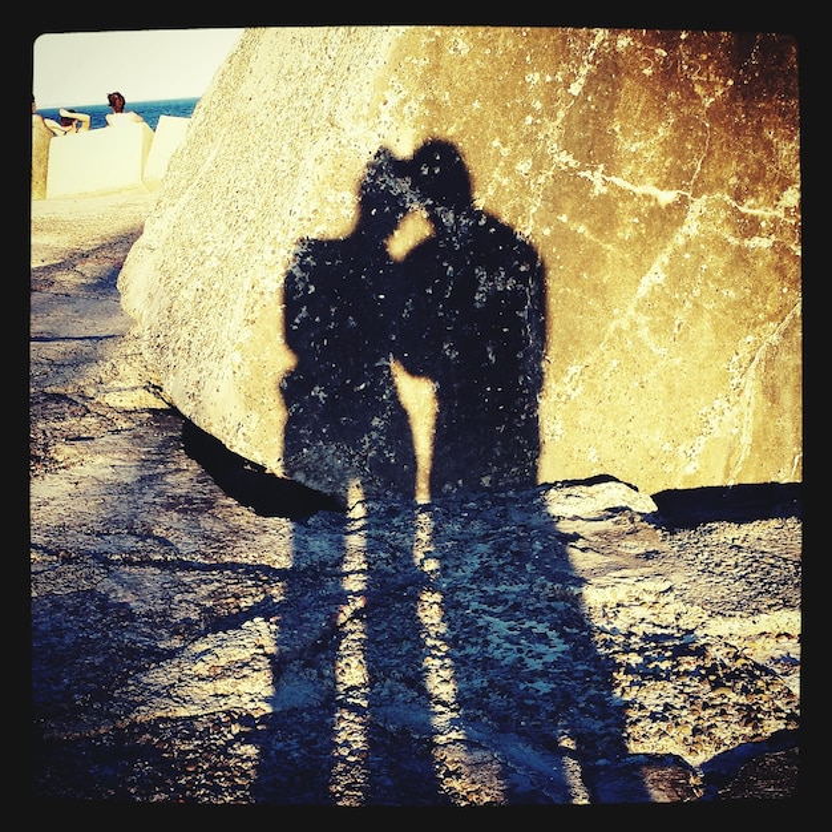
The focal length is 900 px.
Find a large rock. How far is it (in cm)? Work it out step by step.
Location: (534, 309)
Edges: (125, 266), (795, 255)
Size in the image = √((795 − 125)² + (266 − 255)²) = 670 px
Physical size ≈ 295.0 cm
Distance = focal length × physical size / size in the image = 900 × 295.0 / 670 = 396.3 cm
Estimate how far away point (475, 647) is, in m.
3.185
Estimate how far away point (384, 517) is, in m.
3.877
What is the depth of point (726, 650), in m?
3.156
